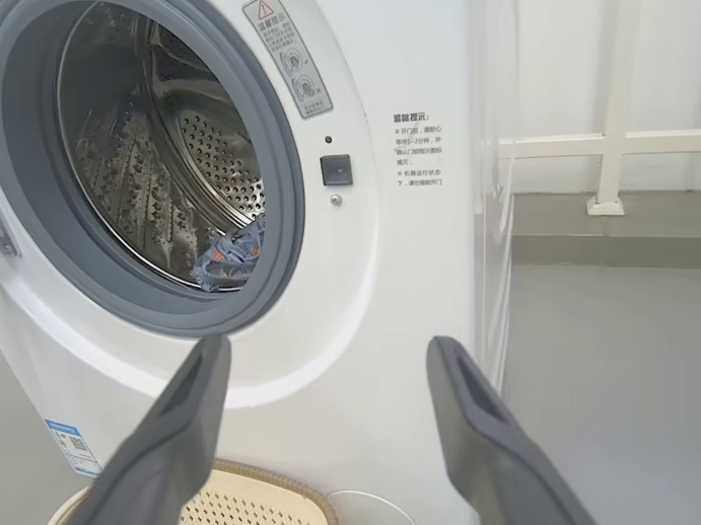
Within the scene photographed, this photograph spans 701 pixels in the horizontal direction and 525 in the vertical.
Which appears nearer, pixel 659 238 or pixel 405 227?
pixel 405 227

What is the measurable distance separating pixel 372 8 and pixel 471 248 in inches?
6.17

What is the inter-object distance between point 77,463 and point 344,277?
547mm

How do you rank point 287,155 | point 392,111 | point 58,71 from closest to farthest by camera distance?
point 392,111
point 287,155
point 58,71

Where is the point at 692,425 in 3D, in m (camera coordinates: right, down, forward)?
(0.442, 0.212, 0.664)

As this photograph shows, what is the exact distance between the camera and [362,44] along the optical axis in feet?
0.94

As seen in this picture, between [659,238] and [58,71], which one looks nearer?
[58,71]

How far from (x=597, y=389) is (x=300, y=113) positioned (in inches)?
24.97

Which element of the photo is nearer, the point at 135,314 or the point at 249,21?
the point at 249,21

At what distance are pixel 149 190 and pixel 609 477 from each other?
69.3 centimetres

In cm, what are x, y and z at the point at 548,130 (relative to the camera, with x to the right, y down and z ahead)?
(39.9, -26.9, 104.1)

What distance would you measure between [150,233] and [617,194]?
2.985 feet

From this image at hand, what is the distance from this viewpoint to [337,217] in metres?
0.36

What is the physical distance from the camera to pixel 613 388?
0.74 metres

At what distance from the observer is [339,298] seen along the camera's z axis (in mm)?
397

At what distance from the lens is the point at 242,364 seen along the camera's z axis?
1.545 ft

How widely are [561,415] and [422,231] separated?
1.654ft

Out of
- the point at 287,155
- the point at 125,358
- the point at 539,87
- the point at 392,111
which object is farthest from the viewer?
the point at 539,87

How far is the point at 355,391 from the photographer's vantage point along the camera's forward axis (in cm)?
41.6

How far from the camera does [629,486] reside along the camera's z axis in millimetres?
590

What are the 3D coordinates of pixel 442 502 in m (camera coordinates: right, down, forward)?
(0.081, 0.215, 0.444)

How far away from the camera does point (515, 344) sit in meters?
0.85

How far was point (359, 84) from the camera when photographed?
0.976 ft
